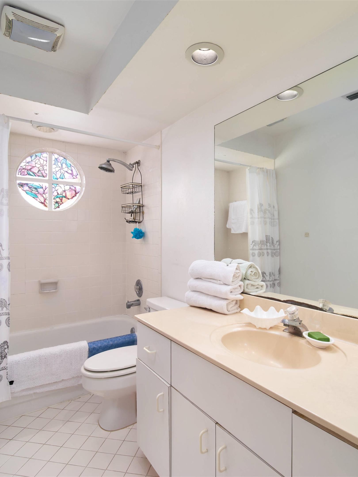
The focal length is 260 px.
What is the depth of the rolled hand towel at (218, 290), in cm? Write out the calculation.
Endpoints: (187, 286), (243, 290)
Real size ≈ 36.0 cm
Apparent size = √((243 - 187)² + (290 - 286)²) = 56 px
Distance from the camera = focal length · real size / apparent size = 260 · 36.0 / 56 = 167.1 cm
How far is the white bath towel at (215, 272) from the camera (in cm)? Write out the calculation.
Endpoints: (189, 267), (241, 276)
Real size ≈ 36.3 cm
Apparent size = √((241 - 189)² + (276 - 267)²) = 53 px
Distance from the camera = focal length · real size / apparent size = 260 · 36.3 / 53 = 178.1 cm
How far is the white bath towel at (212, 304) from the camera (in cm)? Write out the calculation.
Endpoints: (185, 297), (240, 309)
Real size ≈ 38.8 cm
Apparent size = √((240 - 185)² + (309 - 297)²) = 56 px
Distance from the camera = focal length · real size / apparent size = 260 · 38.8 / 56 = 180.1 cm
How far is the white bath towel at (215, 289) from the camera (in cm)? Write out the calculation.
Endpoints: (187, 286), (243, 289)
Real size ≈ 36.1 cm
Apparent size = √((243 - 187)² + (289 - 286)²) = 56 px
Distance from the camera = focal length · real size / apparent size = 260 · 36.1 / 56 = 167.6 cm
